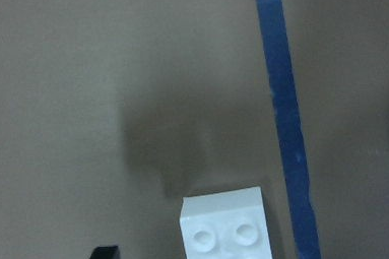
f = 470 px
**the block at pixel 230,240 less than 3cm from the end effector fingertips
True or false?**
True

